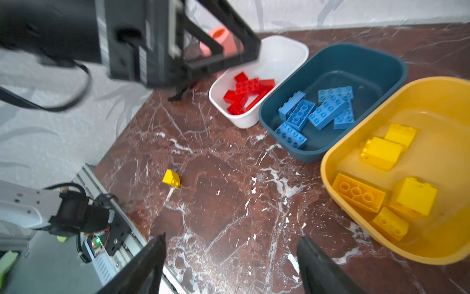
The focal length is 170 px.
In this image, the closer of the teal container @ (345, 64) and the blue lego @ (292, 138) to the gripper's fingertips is the blue lego.
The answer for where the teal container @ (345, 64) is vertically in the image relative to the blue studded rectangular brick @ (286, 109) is up.
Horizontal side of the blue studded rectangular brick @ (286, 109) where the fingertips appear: left
